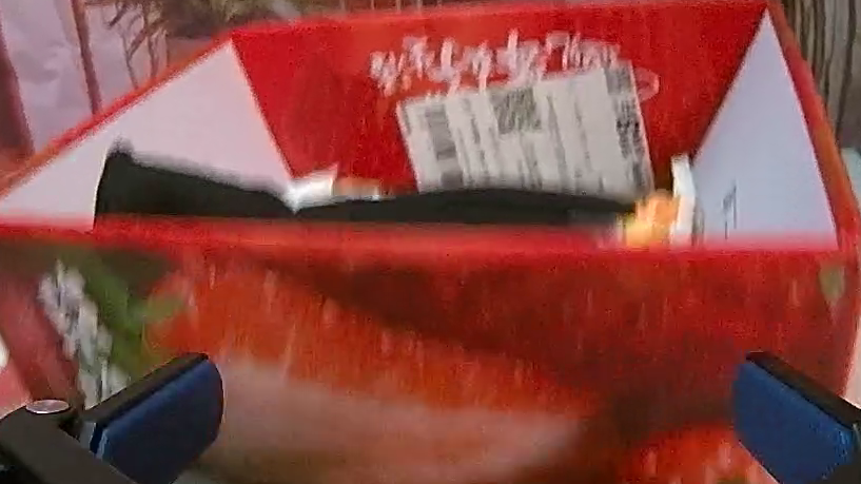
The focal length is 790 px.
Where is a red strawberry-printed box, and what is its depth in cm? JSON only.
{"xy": [511, 375], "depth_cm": 20.3}
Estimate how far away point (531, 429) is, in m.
0.211
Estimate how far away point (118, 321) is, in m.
0.240
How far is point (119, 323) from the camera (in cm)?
24.0
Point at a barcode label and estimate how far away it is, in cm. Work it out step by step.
Position in the image: (569, 133)
Edges: (411, 164), (643, 127)
Size in pixels = √((643 - 411)² + (164 - 127)²) = 235 px
Actual size ≈ 13.0 cm
Depth = focal length · actual size / size in pixels = 790 · 13.0 / 235 = 43.7 cm
